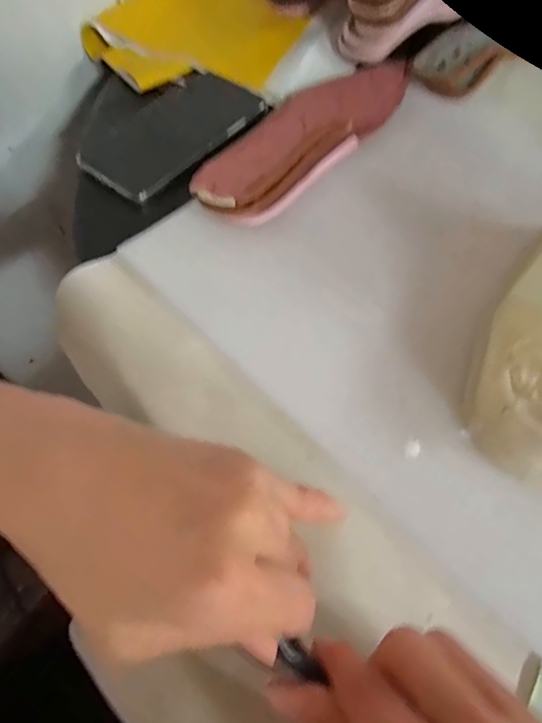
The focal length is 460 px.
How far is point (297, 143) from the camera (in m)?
0.39
